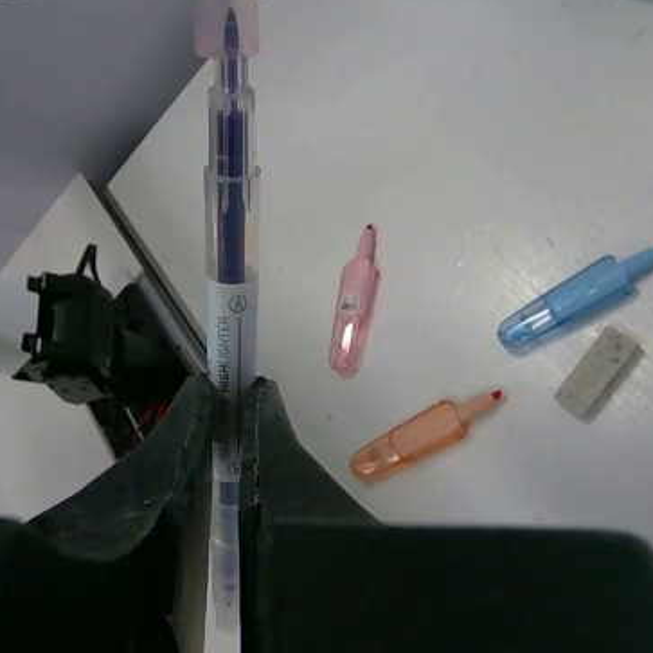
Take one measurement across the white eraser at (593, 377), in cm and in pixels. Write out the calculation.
Physical span ≈ 5.5 cm
Endpoints: (568, 411), (626, 335)
Span in the image = √((626 - 568)² + (411 - 335)²) = 96 px
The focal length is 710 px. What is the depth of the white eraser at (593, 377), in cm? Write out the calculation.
Distance = focal length · physical span / span in the image = 710 · 5.5 / 96 = 40.7 cm
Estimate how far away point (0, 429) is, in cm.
75.2
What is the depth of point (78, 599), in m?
0.045
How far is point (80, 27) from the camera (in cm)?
70.9
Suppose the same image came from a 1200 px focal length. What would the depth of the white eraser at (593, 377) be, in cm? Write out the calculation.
Distance = focal length · physical span / span in the image = 1200 · 5.5 / 96 = 68.8 cm
